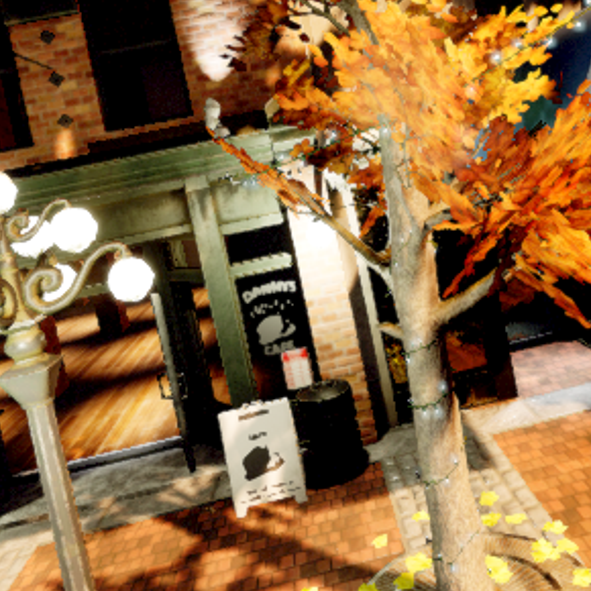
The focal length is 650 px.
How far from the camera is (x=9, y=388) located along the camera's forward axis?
380 cm

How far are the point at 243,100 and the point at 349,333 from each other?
298 centimetres

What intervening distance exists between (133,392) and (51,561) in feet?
16.3

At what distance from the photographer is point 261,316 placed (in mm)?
15581

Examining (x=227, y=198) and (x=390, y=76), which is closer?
(x=390, y=76)

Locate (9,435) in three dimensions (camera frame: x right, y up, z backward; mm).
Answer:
(-4559, -2097, -11598)

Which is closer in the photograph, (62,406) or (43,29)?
(43,29)

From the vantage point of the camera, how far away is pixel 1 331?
3.73m

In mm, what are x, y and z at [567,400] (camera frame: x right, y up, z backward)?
(3278, -1198, -7895)

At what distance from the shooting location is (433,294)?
444 centimetres

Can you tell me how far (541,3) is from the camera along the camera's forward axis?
7.49m

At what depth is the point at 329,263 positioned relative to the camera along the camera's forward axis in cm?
765

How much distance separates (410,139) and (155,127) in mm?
5041

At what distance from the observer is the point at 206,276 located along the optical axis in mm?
7808

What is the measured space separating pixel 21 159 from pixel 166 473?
13.4 ft

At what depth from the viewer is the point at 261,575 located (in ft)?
20.5

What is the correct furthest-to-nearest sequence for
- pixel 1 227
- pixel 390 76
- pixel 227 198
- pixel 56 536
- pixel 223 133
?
1. pixel 227 198
2. pixel 223 133
3. pixel 56 536
4. pixel 1 227
5. pixel 390 76

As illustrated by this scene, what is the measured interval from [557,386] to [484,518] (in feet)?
9.70

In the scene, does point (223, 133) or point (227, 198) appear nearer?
point (223, 133)

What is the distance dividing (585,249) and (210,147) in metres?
5.46

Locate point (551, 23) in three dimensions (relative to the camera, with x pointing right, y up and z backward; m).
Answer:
(1.88, 2.00, -4.38)

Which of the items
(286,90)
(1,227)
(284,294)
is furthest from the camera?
(284,294)

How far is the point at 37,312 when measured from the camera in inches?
151
